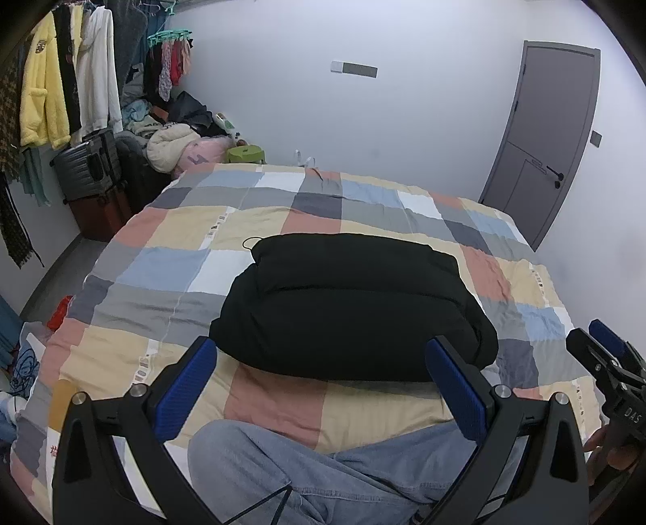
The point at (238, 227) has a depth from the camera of 73.9 cm.
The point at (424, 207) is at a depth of 96.2 cm.
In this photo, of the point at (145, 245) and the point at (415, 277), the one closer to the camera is the point at (415, 277).
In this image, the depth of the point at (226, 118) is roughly 165.8 cm.
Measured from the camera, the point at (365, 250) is 47.6 cm away.
